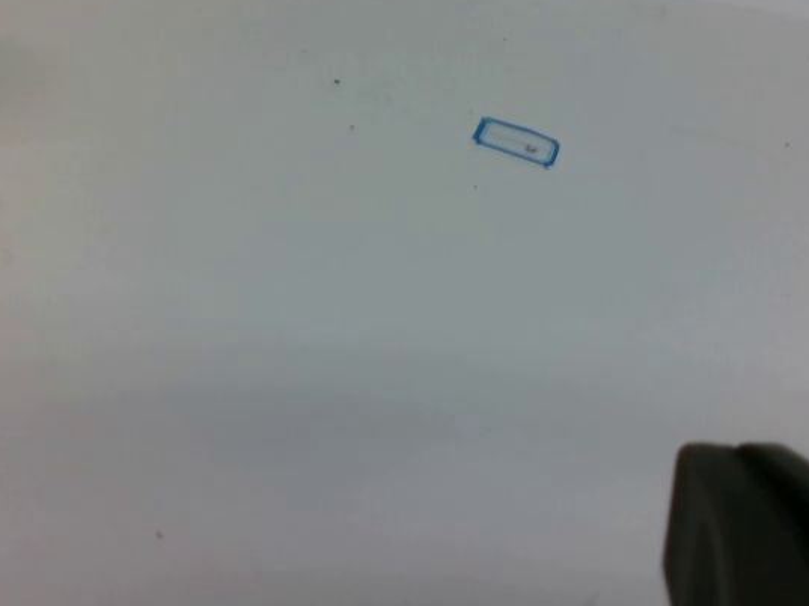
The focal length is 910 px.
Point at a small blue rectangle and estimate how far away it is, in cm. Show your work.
Pixel: (518, 140)
Edge pixels: (477, 127), (556, 154)
Span in pixels = sqrt((556 - 477)^2 + (154 - 127)^2) = 83 px
Actual span ≈ 3.8 cm
Depth = focal length * actual span / span in pixels = 910 * 3.8 / 83 = 41.7 cm
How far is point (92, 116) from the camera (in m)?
0.371
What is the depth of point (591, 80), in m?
0.467
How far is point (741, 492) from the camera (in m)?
0.098
